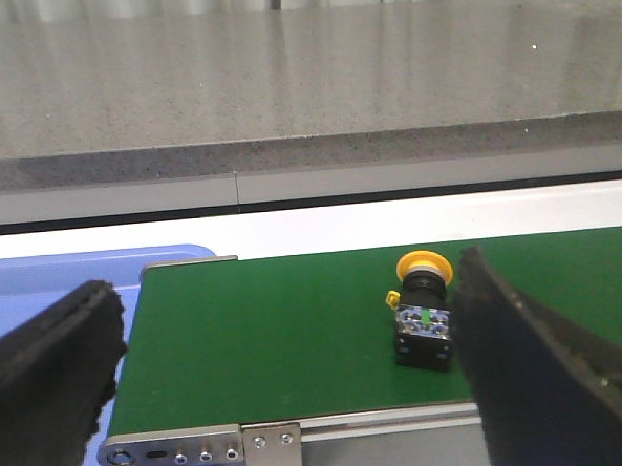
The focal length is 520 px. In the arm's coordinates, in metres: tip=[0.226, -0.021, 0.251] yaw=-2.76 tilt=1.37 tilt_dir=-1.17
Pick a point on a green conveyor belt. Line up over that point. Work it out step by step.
Green conveyor belt: at (271, 339)
Where the gripper would land: below the image
Gap right in the image ~ -0.011 m
Gap up in the image ~ 0.165 m
Image right, in the arm's axes = (cos(yaw), sin(yaw)) = (cos(-2.76), sin(-2.76)) = (-0.928, -0.372)
Image up, in the arm's axes = (-sin(yaw), cos(yaw)) = (0.372, -0.928)
Move = gap right * image right + gap up * image up = -0.011 * (-0.928, -0.372) + 0.165 * (0.372, -0.928) = (0.072, -0.149) m
Target = tip + move = (0.226, -0.021) + (0.072, -0.149) = (0.298, -0.170) m
Length of the move = sqrt(0.072**2 + (-0.149)**2) = 0.165 m
Already lined up (within 0.02 m)? 0.165 >= 0.02, so no
